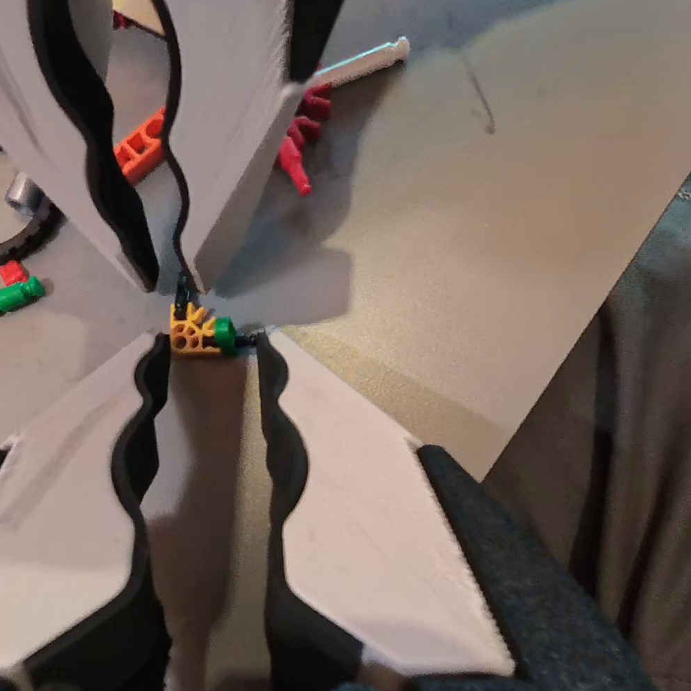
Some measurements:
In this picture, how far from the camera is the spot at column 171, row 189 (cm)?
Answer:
Roughly 16.4 cm.
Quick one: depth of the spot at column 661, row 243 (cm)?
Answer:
Roughly 28.1 cm.
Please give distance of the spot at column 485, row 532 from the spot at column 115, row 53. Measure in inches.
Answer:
Roughly 7.1 in.
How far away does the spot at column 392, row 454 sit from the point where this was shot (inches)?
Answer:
Roughly 3.8 in.
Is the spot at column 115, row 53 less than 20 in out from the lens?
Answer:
Yes.
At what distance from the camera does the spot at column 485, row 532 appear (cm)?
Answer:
Roughly 8.3 cm.
